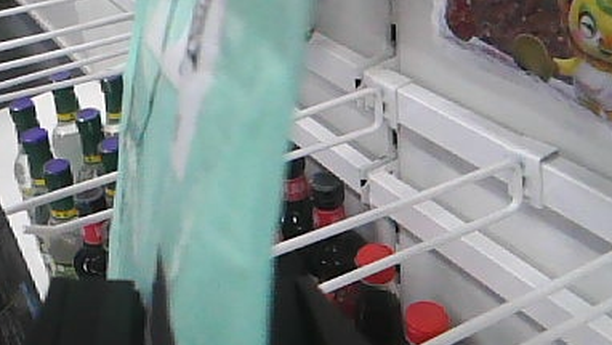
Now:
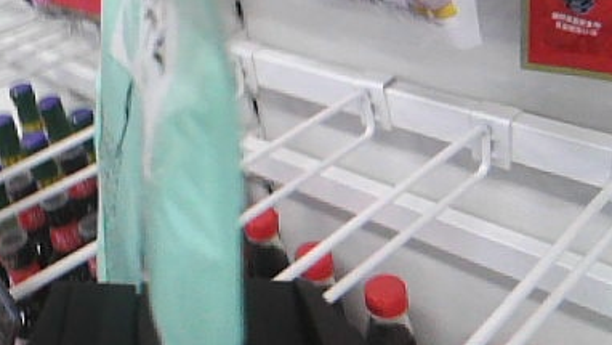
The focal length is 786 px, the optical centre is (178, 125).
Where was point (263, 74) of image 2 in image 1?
[405, 112]
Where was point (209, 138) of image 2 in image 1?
moved
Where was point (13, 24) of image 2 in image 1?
hidden
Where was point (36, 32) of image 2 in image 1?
hidden
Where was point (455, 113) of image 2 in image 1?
out of view
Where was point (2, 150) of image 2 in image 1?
hidden
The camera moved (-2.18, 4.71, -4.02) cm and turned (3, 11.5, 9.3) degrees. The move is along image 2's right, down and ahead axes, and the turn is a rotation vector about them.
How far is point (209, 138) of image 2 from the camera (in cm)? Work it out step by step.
Same point in image 1: it moved, so can't triangulate
Depth ≈ 8.6 cm
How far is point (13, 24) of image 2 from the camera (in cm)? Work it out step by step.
Same point in image 1: hidden, so can't triangulate
Depth ≈ 96.4 cm
